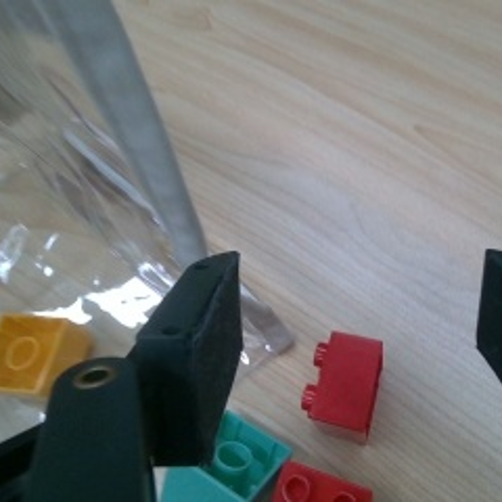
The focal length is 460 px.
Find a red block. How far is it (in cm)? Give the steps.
Pixel: (339, 400)
Endpoints: (332, 432), (351, 336)
Span in the image = √((351 − 332)² + (432 − 336)²) = 98 px
Real span ≈ 3.3 cm
Depth = focal length × real span / span in the image = 460 × 3.3 / 98 = 15.5 cm
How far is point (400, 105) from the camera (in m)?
0.259
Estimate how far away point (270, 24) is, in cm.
31.2
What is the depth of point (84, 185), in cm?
25.5
